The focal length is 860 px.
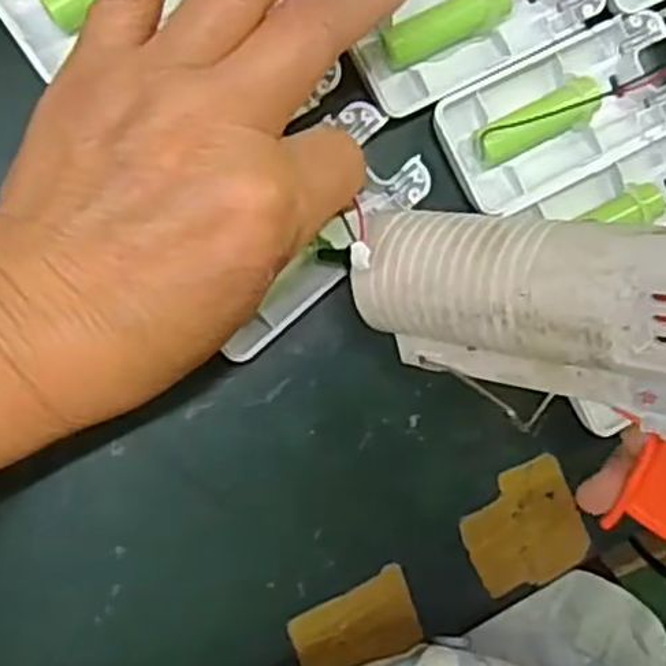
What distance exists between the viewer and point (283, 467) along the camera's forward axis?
1.028ft

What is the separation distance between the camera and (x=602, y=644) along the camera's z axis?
0.382 metres

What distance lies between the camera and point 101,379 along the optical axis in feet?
0.739

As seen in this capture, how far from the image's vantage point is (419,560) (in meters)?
0.315

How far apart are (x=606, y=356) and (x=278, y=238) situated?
9.1 centimetres

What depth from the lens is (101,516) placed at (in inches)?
11.99

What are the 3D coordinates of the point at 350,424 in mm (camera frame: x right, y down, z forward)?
(7, 33, 315)

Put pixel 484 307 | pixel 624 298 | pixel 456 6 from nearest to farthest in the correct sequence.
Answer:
pixel 624 298 → pixel 484 307 → pixel 456 6

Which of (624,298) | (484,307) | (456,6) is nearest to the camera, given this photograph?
(624,298)

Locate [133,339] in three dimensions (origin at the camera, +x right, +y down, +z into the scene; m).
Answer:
(-0.050, 0.002, 0.221)

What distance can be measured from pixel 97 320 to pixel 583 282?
0.403ft

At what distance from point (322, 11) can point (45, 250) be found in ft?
0.312

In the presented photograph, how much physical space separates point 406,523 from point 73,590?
119mm

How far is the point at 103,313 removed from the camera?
219 mm

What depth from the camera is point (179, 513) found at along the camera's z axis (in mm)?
308

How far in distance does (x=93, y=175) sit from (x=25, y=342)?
4.5cm

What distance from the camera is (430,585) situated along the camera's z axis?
31.5 centimetres

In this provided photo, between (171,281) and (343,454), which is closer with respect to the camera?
(171,281)

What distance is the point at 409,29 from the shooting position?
29.8 centimetres

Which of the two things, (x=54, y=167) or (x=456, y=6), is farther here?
(x=456, y=6)

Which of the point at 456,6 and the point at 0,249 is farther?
the point at 456,6

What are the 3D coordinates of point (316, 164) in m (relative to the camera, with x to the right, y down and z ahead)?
(-0.004, -0.046, 0.234)

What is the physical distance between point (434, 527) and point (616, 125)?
16.6cm
